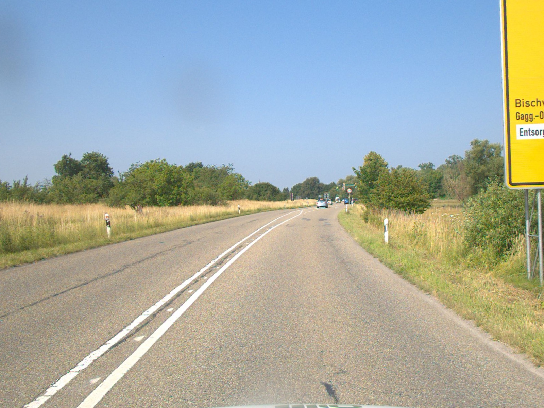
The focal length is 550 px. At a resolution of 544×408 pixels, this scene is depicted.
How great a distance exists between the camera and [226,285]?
10171mm

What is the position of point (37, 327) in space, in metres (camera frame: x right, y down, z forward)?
(-2.87, 1.45, 6.82)

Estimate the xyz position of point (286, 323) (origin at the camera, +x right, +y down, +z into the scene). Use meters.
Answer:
(0.19, 1.50, 7.21)

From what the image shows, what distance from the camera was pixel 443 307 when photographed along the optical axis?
27.2ft

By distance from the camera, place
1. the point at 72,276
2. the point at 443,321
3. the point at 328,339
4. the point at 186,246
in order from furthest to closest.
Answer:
the point at 186,246 → the point at 72,276 → the point at 443,321 → the point at 328,339

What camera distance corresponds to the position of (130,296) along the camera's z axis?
9.04m

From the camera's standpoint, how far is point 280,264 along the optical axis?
46.1ft

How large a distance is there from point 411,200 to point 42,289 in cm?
2881

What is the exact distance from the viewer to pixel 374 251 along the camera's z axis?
657 inches

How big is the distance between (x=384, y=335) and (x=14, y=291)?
6.30 m

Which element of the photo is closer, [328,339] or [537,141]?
[328,339]

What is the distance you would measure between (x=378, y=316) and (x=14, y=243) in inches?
483

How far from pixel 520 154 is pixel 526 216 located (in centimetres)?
344

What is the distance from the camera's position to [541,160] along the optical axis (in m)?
9.78

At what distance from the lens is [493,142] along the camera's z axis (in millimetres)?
10043

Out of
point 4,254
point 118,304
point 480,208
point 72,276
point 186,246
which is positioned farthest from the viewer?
point 186,246

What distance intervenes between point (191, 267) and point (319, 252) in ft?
17.9

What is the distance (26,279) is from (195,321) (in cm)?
517

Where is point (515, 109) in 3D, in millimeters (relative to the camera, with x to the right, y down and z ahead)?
(4421, -1635, 9816)

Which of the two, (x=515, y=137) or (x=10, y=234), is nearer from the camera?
(x=515, y=137)

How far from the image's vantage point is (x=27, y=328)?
6.78m

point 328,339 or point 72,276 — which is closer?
point 328,339

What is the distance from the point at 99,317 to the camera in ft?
24.6
